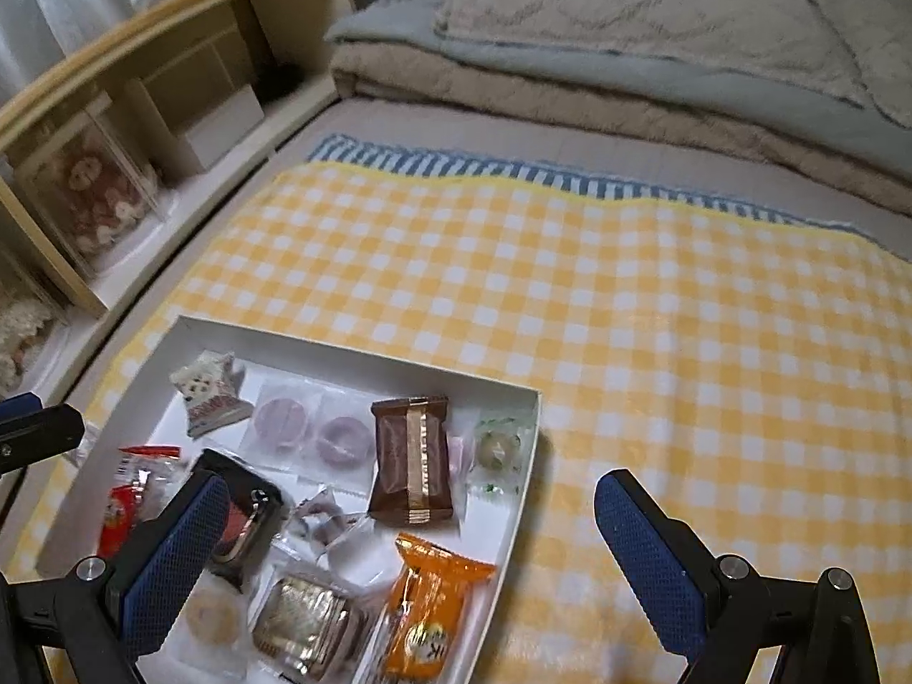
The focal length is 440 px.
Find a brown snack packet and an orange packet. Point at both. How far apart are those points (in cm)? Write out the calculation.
Brown snack packet: pixel (412, 485), depth: about 26.8 cm
Orange packet: pixel (428, 595), depth: about 21.7 cm
Difference in the image plane: about 5.1 cm
Depth difference = 26.8 - 21.7 = 5.1 cm
Distance = sqrt(difference in the image plane^2 + depth difference^2) = sqrt(5.1^2 + 5.1^2) = 7.2 cm
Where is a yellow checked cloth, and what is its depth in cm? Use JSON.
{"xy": [703, 324], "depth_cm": 30.3}
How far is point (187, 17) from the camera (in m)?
0.409
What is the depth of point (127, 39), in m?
0.352
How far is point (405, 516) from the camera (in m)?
0.260
